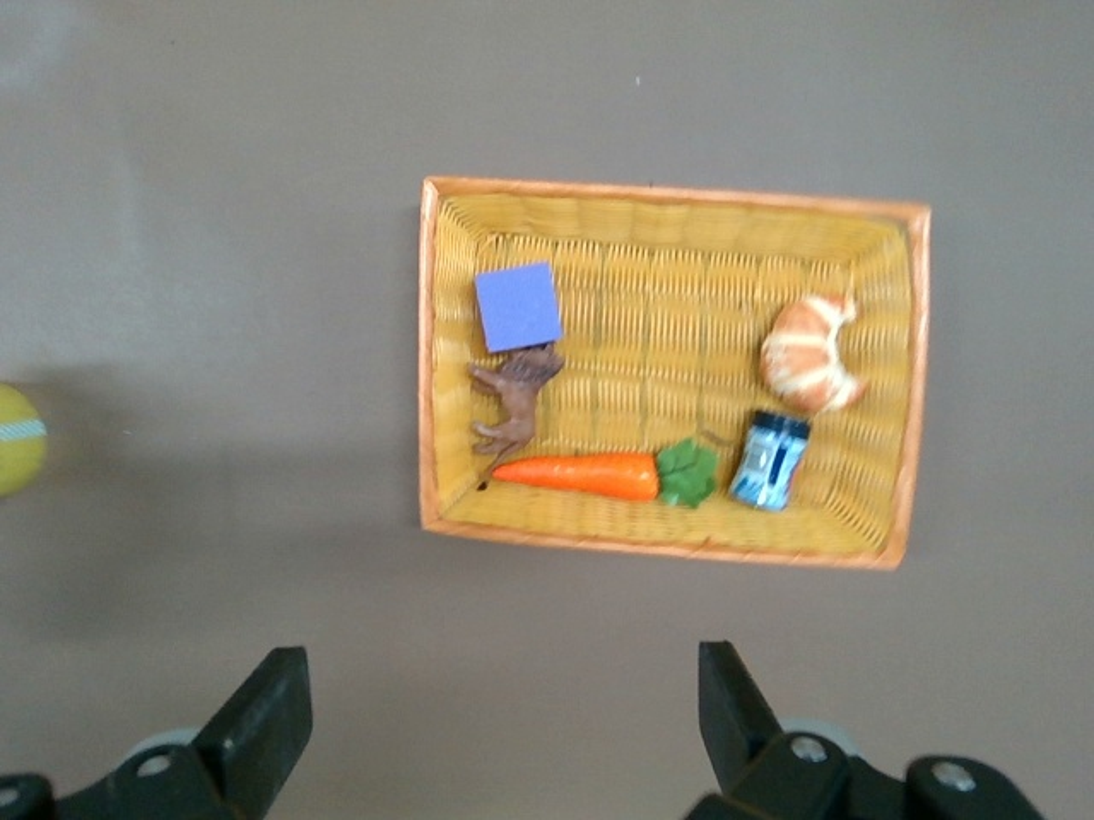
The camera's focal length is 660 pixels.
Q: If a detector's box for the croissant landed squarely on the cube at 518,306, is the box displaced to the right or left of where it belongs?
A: left
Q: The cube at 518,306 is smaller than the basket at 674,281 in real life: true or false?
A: true
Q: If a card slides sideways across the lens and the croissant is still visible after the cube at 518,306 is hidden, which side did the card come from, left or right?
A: left
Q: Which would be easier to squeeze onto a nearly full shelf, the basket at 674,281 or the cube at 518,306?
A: the cube
